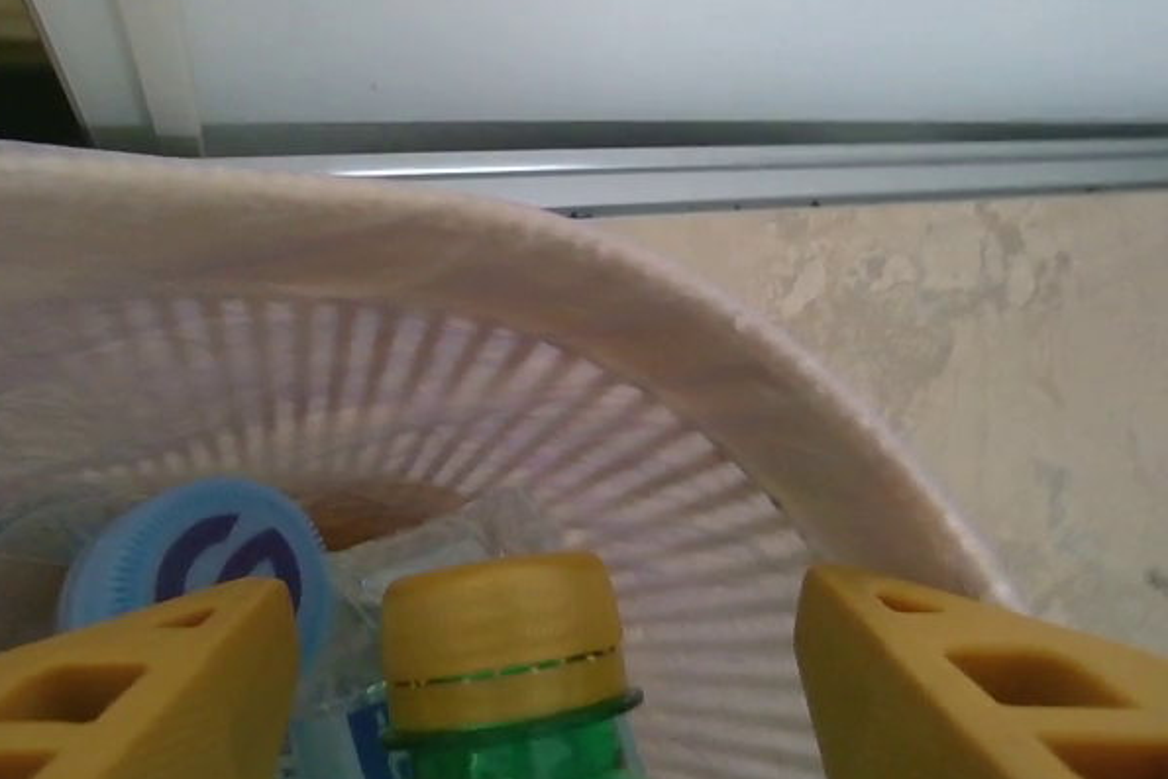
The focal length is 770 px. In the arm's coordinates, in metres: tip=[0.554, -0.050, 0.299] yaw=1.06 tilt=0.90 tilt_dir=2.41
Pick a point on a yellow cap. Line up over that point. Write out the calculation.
Yellow cap: pixel (497, 642)
Where the gripper would land: (530, 605)
Gap right in the picture ≈ -0.003 m
Gap up in the picture ≈ -0.004 m
Picture right, in the arm's axes = (cos(yaw), sin(yaw)) = (cos(1.06), sin(1.06)) = (0.489, 0.872)
Picture up, in the arm's axes = (-sin(yaw), cos(yaw)) = (-0.872, 0.489)
Move = gap right * picture right + gap up * picture up = -0.003 * (0.489, 0.872) + (-0.004) * (-0.872, 0.489) = (0.002, -0.005) m
Goal = tip + move = (0.554, -0.050) + (0.002, -0.005) = (0.556, -0.055) m
Length of the move = sqrt(0.002^2 + (-0.005)^2) = 0.005 m
Lined up before moving (within 0.02 m)? 0.005 < 0.02, so yes
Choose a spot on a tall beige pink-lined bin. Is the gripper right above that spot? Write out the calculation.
Tall beige pink-lined bin: pixel (603, 407)
Where the gripper would land: (530, 605)
Gap right in the picture ≈ 0.019 m
Gap up in the picture ≈ 0.035 m
Picture right, in the arm's axes = (cos(yaw), sin(yaw)) = (cos(1.06), sin(1.06)) = (0.489, 0.872)
Picture up, in the arm's axes = (-sin(yaw), cos(yaw)) = (-0.872, 0.489)
Move = gap right * picture right + gap up * picture up = 0.019 * (0.489, 0.872) + 0.035 * (-0.872, 0.489) = (-0.021, 0.034) m
Goal = tip + move = (0.554, -0.050) + (-0.021, 0.034) = (0.533, -0.016) m
Length of the move = sqrt((-0.021)^2 + 0.034^2) = 0.040 m
Lined up (within 0.02 m)? 0.040 >= 0.02, so no
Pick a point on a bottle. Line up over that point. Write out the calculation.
Bottle: pixel (511, 693)
Where the gripper would land: (530, 605)
Gap right in the picture ≈ -0.001 m
Gap up in the picture ≈ -0.010 m
Picture right, in the arm's axes = (cos(yaw), sin(yaw)) = (cos(1.06), sin(1.06)) = (0.489, 0.872)
Picture up, in the arm's axes = (-sin(yaw), cos(yaw)) = (-0.872, 0.489)
Move = gap right * picture right + gap up * picture up = -0.001 * (0.489, 0.872) + (-0.010) * (-0.872, 0.489) = (0.008, -0.006) m
Goal = tip + move = (0.554, -0.050) + (0.008, -0.006) = (0.562, -0.056) m
Length of the move = sqrt(0.008^2 + (-0.006)^2) = 0.010 m
Lined up before moving (within 0.02 m)? 0.010 < 0.02, so yes
